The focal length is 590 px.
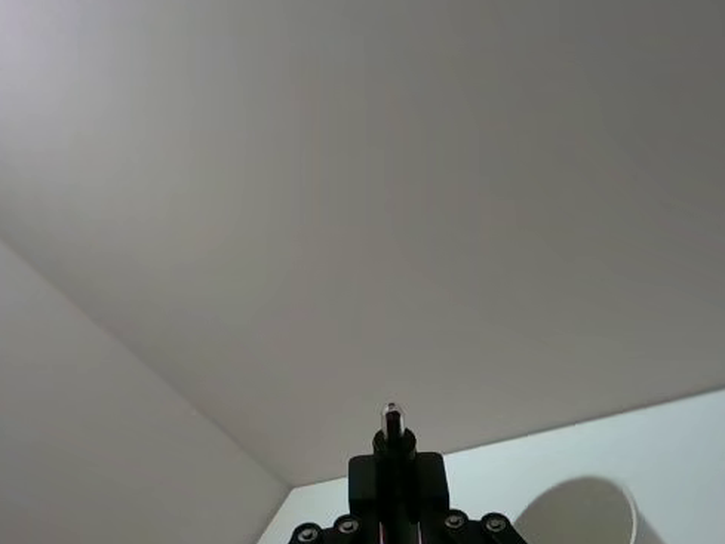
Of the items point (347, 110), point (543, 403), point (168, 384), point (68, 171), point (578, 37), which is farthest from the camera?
point (168, 384)

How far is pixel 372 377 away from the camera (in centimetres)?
68.8

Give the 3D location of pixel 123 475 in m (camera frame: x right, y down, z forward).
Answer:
(-0.325, 0.277, 0.790)

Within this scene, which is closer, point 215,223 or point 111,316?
point 215,223

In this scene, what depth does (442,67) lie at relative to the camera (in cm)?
39.3

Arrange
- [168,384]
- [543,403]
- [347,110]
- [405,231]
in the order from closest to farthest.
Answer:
[347,110] → [405,231] → [543,403] → [168,384]

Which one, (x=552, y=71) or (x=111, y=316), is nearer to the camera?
(x=552, y=71)

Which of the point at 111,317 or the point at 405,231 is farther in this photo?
the point at 111,317

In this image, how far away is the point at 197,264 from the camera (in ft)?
2.277

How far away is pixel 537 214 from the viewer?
0.436 m

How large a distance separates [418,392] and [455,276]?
0.201 m

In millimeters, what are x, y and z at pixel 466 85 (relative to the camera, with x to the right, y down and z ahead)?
(70, -125, 394)

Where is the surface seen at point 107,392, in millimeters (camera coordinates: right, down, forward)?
(-358, 169, 822)

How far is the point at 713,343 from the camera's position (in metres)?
0.438

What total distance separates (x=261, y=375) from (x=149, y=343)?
227 millimetres

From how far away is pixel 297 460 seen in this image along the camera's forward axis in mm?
966

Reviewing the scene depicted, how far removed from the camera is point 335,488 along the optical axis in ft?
2.672

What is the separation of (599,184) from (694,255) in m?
0.084

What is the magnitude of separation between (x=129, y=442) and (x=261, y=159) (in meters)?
0.496

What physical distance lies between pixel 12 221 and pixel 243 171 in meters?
0.497

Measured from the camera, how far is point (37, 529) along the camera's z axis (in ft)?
2.357

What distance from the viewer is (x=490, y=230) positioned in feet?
1.538

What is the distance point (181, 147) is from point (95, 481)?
18.93 inches
